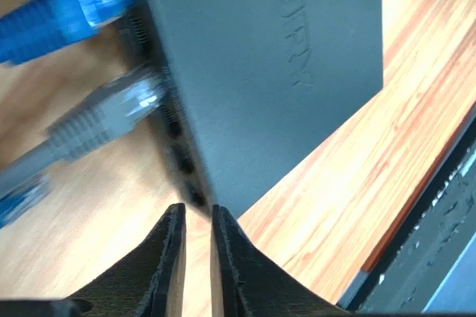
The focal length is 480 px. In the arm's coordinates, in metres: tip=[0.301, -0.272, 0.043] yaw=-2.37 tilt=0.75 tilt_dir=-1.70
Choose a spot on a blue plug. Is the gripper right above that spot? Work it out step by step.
Blue plug: at (66, 13)
Where the gripper would land: (139, 177)
Gap right in the image ≈ -0.033 m
Gap up in the image ≈ 0.065 m
Image right, in the arm's axes = (cos(yaw), sin(yaw)) = (cos(-2.37), sin(-2.37)) = (-0.717, -0.697)
Image up, in the arm's axes = (-sin(yaw), cos(yaw)) = (0.697, -0.717)
Move = gap right × image right + gap up × image up = -0.033 × (-0.717, -0.697) + 0.065 × (0.697, -0.717) = (0.069, -0.024) m
Target = tip + move = (0.301, -0.272) + (0.069, -0.024) = (0.370, -0.296) m
Length of the move = √(0.069² + (-0.024)²) = 0.073 m
Lined up (within 0.02 m)? 0.073 ≥ 0.02, so no
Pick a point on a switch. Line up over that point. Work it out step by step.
Switch: at (253, 24)
Where the gripper would land: (139, 177)
Gap right in the image ≈ 0.024 m
Gap up in the image ≈ 0.056 m
Image right, in the arm's axes = (cos(yaw), sin(yaw)) = (cos(-2.37), sin(-2.37)) = (-0.717, -0.697)
Image up, in the arm's axes = (-sin(yaw), cos(yaw)) = (0.697, -0.717)
Move = gap right × image right + gap up × image up = 0.024 × (-0.717, -0.697) + 0.056 × (0.697, -0.717) = (0.022, -0.057) m
Target = tip + move = (0.301, -0.272) + (0.022, -0.057) = (0.323, -0.329) m
Length of the move = √(0.022² + (-0.057)²) = 0.061 m
Lined up before the move (within 0.02 m)? 0.061 ≥ 0.02, so no
